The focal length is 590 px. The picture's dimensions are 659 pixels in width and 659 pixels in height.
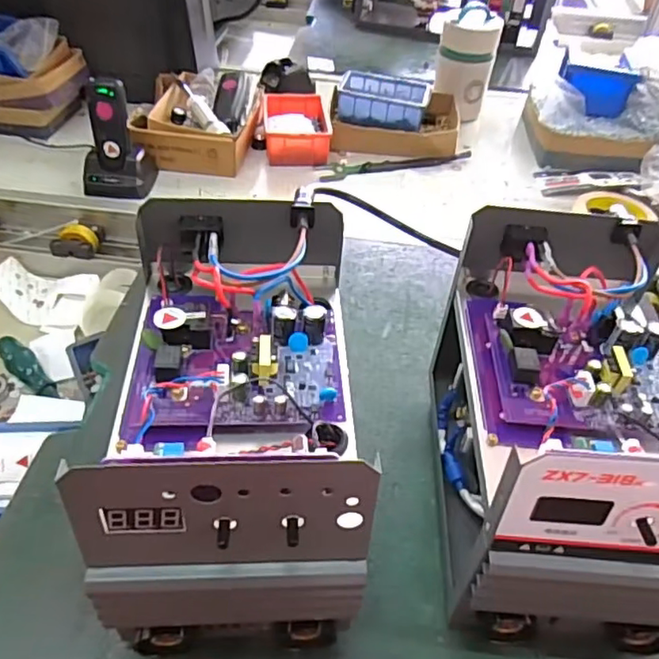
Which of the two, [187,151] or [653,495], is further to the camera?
[187,151]

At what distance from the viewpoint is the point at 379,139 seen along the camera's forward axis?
2.932ft

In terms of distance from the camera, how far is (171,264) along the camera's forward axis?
0.451 m

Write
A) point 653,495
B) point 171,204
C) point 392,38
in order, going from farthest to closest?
point 392,38 → point 171,204 → point 653,495

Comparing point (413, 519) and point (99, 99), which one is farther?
point (99, 99)

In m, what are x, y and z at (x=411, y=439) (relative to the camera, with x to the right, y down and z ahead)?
(0.074, 0.099, 0.529)

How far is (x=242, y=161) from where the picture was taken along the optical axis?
86.8cm

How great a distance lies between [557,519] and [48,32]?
939 mm

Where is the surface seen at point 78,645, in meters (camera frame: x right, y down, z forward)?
(-0.167, 0.210, 0.391)

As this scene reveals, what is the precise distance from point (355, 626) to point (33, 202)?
2.260 feet

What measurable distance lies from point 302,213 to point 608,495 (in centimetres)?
27.2

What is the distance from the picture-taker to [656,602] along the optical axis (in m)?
0.367

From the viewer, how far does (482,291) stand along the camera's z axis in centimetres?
47.7

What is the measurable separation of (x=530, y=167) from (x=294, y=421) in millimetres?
718

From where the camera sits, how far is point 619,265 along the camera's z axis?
0.452 m

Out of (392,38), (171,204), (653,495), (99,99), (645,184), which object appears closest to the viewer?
(653,495)

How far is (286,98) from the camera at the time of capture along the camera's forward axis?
3.109ft

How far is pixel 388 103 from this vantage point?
90.8cm

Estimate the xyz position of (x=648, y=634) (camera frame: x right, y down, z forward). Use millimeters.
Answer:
(204, 195, 376)

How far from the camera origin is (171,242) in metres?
0.439

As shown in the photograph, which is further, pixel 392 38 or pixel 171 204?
pixel 392 38

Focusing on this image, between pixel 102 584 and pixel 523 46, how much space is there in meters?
1.329

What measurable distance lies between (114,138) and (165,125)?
111mm
